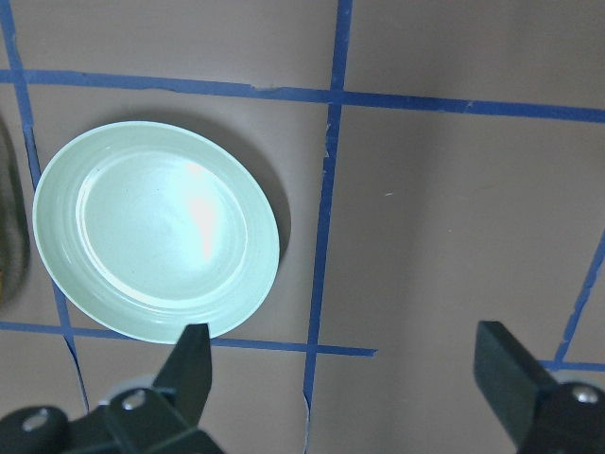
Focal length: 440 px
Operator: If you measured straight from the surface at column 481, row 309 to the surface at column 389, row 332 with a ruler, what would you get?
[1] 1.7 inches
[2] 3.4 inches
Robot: 2
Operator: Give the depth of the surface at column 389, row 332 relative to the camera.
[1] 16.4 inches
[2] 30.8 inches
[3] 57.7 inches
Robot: 1
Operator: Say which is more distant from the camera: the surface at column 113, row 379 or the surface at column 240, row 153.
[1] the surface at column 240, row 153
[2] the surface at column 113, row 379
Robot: 2
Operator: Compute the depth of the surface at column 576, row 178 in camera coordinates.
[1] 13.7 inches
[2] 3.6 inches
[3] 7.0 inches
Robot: 1
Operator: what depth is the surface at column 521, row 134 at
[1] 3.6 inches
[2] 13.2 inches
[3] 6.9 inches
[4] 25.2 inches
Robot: 2
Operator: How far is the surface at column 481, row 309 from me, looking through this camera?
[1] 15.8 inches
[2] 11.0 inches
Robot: 1
